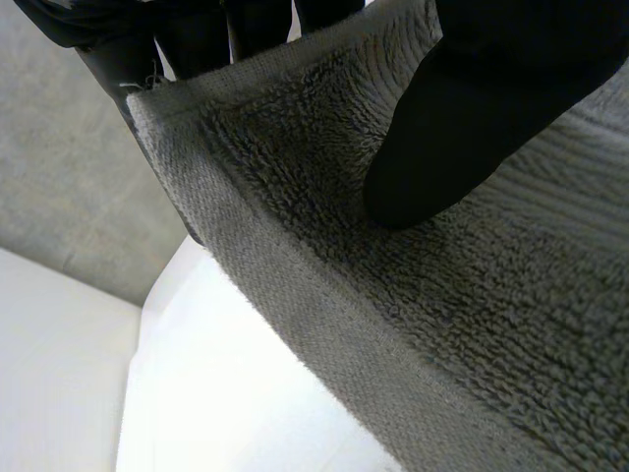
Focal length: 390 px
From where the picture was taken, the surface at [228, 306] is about 0.390 m away.
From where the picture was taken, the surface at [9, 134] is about 0.539 m away.
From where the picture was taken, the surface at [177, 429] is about 0.338 m away.
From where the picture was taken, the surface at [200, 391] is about 0.343 m away.
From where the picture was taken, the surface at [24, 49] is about 0.512 m away.
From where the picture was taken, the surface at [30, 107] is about 0.537 m away.
